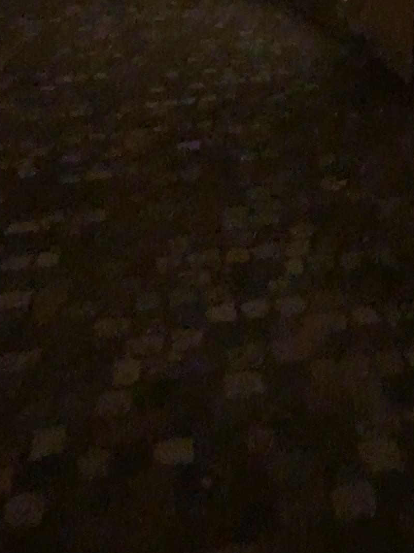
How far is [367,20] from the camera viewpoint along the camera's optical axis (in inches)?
151

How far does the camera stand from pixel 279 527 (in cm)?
157

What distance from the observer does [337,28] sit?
4357 mm

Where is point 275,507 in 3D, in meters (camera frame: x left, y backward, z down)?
(-0.13, -1.61, 0.45)

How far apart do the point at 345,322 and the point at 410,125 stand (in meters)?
1.42

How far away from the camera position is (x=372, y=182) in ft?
9.14

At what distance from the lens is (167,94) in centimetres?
373

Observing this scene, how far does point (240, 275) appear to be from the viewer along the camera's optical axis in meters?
2.34

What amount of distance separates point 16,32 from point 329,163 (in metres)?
2.70

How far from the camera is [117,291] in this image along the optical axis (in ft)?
7.62

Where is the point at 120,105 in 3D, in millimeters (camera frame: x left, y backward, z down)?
(381, -3659, -758)

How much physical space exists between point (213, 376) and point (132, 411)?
21cm

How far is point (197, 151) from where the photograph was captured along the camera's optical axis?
10.3 feet

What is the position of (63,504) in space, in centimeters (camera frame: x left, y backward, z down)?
(29, -166, 45)

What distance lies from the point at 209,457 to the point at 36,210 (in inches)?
54.4

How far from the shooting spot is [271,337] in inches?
81.4
